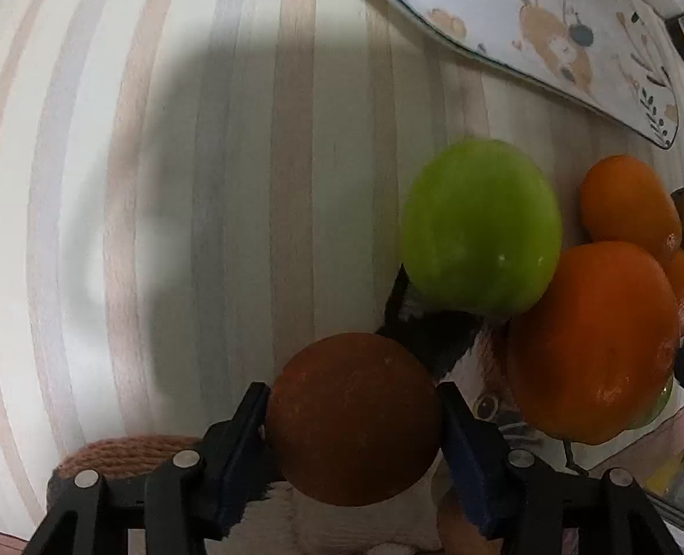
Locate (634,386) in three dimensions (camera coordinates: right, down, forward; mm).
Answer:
(92, 33, 80)

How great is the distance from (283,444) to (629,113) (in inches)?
9.40

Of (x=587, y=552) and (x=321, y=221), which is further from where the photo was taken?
(x=321, y=221)

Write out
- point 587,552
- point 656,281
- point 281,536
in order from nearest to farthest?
point 587,552, point 656,281, point 281,536

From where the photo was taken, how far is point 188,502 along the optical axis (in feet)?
0.200

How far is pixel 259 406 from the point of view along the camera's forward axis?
0.322 feet

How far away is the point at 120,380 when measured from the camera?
0.316 feet

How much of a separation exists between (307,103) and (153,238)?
6.6cm

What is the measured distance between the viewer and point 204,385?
0.339ft

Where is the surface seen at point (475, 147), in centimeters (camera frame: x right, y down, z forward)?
(3.4, -3.4, 8.4)

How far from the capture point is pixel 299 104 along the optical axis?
0.354 ft

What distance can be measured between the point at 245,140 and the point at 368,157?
0.040 metres

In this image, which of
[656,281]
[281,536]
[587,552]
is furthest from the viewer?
[281,536]

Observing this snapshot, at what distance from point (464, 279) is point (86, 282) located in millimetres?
111

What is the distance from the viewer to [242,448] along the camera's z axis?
81mm

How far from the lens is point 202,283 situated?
4.05 inches

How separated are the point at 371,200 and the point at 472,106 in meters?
0.061

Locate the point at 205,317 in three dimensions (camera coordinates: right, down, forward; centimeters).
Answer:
(-4.2, 1.2, 10.3)

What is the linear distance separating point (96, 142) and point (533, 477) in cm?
15.6

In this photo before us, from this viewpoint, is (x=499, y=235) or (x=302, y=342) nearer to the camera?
(x=499, y=235)

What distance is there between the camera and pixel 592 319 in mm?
90

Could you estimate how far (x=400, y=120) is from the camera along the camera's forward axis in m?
0.117

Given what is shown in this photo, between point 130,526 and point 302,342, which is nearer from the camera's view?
point 130,526
